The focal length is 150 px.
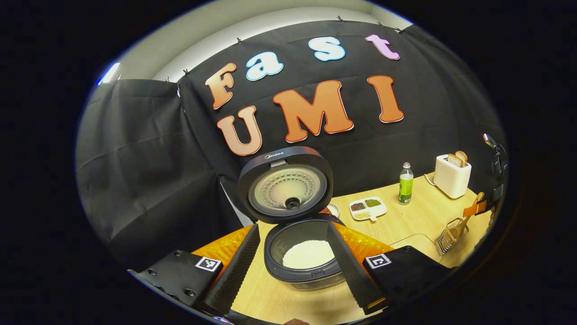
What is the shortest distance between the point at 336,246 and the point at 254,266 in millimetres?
499

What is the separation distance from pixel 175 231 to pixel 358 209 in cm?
94.8

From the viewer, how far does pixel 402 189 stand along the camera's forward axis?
451 millimetres

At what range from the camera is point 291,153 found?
0.283 m

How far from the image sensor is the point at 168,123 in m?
0.711

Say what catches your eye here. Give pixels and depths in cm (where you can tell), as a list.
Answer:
- chopstick holder [452,228]
- open rice cooker [303,257]: 34.5 cm

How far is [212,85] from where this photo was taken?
78.7 cm

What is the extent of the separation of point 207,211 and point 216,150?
1.639 feet

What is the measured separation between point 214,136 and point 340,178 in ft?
2.951

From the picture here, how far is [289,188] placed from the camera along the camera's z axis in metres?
0.358

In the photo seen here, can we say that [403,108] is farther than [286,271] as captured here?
Yes

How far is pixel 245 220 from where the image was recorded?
1.184m

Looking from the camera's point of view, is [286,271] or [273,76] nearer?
[286,271]

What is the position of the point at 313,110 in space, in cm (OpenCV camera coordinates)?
(13.1, -29.5, 65.6)

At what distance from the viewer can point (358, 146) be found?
0.660 metres

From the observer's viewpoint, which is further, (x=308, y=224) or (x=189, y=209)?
(x=189, y=209)

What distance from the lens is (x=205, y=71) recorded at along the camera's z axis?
2.510 feet

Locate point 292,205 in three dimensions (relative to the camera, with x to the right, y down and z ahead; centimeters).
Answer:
(1.4, 12.9, 38.2)
